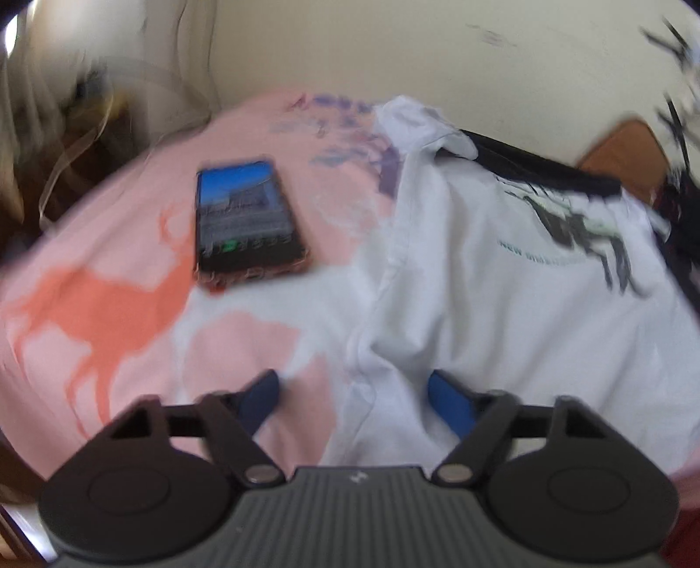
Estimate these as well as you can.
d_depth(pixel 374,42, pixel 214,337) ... 28.4 cm
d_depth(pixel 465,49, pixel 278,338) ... 26.0 cm
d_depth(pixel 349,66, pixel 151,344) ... 33.6 cm
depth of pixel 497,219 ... 28.9 cm
